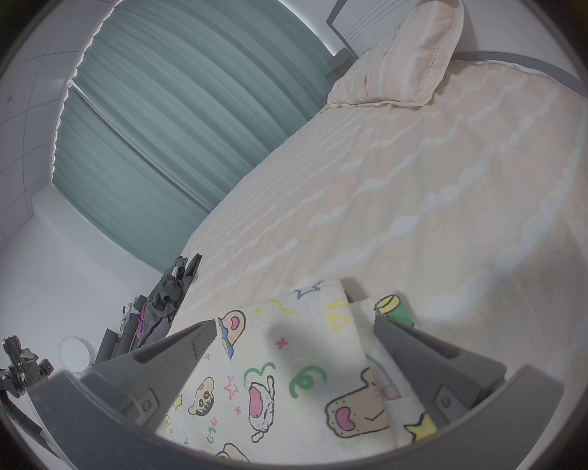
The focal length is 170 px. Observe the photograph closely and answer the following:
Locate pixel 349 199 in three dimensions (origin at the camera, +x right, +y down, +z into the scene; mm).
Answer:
(69, -45, 203)

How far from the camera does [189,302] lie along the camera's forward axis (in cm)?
39.1

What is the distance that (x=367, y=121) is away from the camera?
31.7 centimetres

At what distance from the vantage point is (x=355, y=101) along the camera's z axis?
1.455 ft

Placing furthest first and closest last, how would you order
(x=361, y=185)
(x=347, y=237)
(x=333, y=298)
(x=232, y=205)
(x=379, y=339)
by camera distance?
(x=232, y=205), (x=361, y=185), (x=347, y=237), (x=333, y=298), (x=379, y=339)

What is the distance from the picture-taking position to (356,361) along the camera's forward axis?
6.9 centimetres

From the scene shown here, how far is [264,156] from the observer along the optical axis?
4.452ft

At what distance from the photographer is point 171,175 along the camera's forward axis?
4.363 ft

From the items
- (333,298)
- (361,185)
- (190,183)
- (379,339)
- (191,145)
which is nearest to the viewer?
(379,339)

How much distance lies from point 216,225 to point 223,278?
512 millimetres

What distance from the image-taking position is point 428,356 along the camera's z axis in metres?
0.044

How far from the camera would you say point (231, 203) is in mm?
858

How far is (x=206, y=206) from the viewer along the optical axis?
1.561 m

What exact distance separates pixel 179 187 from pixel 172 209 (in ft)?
0.951

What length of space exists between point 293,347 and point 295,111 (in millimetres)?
1501

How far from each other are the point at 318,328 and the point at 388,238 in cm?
9.6

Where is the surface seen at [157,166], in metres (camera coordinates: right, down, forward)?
(-1.294, -0.660, 1.253)

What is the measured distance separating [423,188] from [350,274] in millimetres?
110

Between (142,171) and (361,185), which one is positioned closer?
(361,185)

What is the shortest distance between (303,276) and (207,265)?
1.285ft

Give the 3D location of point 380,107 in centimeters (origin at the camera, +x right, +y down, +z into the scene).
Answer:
(21.3, -31.4, 32.3)

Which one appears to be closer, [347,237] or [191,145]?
[347,237]
